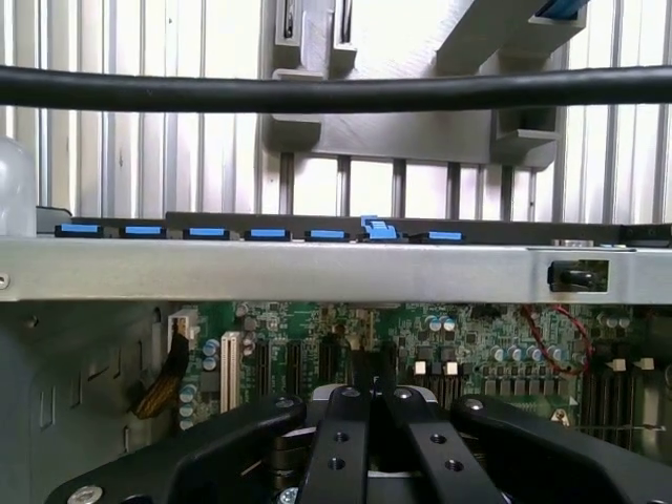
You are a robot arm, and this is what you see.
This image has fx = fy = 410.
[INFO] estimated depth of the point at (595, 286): 12.7 cm
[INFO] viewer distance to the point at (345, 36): 25.8 cm
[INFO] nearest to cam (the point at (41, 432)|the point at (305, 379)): the point at (41, 432)
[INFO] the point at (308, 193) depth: 28.8 cm
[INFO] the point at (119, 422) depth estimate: 20.2 cm
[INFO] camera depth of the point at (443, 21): 28.5 cm
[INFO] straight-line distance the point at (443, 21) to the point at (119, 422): 31.7 cm
